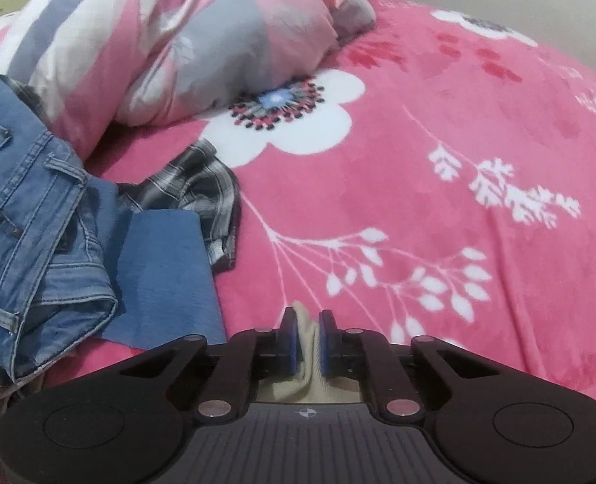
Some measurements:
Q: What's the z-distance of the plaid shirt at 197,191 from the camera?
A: Approx. 319 millimeters
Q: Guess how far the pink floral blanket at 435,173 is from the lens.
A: Approx. 281 millimeters
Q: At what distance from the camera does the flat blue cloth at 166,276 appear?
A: Approx. 257 millimeters
